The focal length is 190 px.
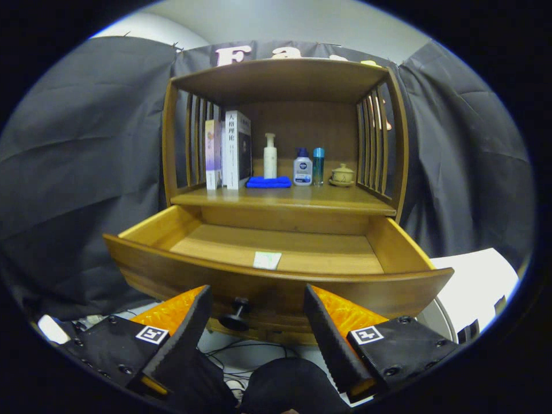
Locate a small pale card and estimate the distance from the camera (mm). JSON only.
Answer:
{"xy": [267, 260], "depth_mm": 371}

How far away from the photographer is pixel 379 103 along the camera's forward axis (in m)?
0.375

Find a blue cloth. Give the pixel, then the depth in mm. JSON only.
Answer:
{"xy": [268, 182], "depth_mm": 568}

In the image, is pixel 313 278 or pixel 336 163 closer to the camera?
pixel 313 278

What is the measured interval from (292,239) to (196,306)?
38.1cm

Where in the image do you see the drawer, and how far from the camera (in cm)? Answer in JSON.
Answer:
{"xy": [166, 267], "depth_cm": 19.2}

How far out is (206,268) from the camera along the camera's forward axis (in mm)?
174

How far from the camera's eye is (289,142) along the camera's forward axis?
2.213ft

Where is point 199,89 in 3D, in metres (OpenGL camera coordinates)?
(-0.225, 0.421, -0.434)

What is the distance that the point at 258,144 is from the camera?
690 mm

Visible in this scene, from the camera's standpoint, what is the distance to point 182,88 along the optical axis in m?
0.395

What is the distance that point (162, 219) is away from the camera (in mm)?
371

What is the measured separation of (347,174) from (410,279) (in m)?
0.506

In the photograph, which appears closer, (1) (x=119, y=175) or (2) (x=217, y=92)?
(2) (x=217, y=92)

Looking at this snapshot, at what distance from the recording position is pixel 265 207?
1.270ft

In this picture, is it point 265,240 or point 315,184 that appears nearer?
point 265,240

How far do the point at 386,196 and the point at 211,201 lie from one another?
16.63 inches

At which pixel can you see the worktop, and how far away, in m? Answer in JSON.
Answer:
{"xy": [333, 199], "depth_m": 0.430}

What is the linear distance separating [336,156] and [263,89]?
38.2 centimetres

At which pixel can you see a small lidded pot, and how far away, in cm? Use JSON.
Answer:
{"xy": [342, 175], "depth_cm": 59.4}

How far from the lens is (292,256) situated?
1.295 ft

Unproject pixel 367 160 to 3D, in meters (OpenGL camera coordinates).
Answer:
(0.299, 0.176, -0.546)
